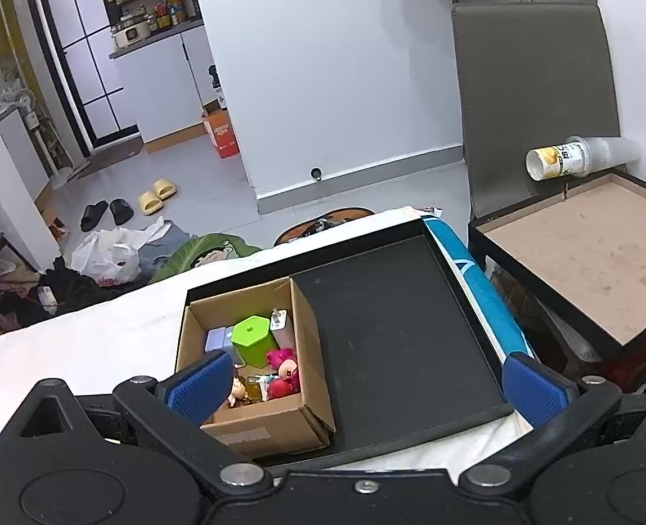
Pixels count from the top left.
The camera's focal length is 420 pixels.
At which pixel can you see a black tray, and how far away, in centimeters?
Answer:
(400,327), 57cm
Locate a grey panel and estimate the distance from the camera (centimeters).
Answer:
(529,96), 72cm
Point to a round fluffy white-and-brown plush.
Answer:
not in view
